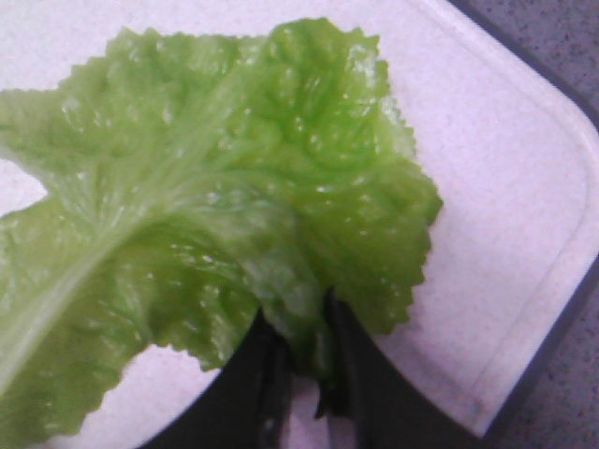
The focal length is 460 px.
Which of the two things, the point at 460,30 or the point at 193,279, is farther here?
the point at 460,30

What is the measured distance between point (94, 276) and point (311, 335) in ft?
0.178

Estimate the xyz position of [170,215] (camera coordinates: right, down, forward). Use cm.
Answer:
(-3.2, 0.0, 11.6)

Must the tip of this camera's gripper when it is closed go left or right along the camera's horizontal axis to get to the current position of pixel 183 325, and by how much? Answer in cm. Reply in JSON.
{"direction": "left", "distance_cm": 3.1}

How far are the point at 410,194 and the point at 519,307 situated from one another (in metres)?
0.053

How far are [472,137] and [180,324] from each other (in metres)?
0.112

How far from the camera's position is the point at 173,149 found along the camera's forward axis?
0.124 metres

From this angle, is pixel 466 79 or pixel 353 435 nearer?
pixel 353 435

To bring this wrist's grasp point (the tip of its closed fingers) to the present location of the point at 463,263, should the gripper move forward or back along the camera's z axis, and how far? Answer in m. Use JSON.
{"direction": "forward", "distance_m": 0.030}

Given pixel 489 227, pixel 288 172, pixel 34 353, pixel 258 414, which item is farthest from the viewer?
pixel 489 227

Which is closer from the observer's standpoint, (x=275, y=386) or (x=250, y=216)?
(x=275, y=386)

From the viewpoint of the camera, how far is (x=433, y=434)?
63 mm

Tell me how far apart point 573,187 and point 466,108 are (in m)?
0.045

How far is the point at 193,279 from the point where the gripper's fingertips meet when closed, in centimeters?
3.3

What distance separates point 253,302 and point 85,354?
42mm

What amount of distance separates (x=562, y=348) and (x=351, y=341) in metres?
0.100

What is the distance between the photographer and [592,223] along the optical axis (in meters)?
0.157

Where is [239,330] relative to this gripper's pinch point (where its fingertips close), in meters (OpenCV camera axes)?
(-0.018, -0.002, 0.001)

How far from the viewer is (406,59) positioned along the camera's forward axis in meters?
0.160

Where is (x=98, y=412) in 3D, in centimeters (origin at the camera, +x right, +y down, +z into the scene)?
(-5.2, 5.2, 12.2)

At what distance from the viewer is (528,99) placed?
16.4cm

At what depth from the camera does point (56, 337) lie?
109 mm

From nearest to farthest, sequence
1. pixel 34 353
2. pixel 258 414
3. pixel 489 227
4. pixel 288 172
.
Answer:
pixel 258 414
pixel 34 353
pixel 288 172
pixel 489 227

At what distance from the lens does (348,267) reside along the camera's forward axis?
4.81 inches

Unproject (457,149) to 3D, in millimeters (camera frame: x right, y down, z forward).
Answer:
(54, -22, 155)

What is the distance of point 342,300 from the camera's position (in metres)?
0.115

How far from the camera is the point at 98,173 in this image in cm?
12.0
